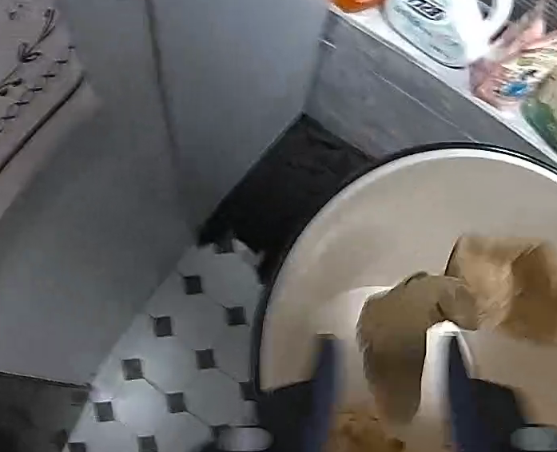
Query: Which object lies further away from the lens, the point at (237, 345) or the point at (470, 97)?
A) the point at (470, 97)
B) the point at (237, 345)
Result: B
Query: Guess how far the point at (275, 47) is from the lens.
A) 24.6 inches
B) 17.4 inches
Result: A
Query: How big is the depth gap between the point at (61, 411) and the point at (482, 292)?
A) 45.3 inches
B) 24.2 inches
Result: B
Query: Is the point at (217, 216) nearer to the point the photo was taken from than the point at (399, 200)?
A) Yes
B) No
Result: B
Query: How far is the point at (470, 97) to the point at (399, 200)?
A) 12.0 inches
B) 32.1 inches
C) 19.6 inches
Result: C
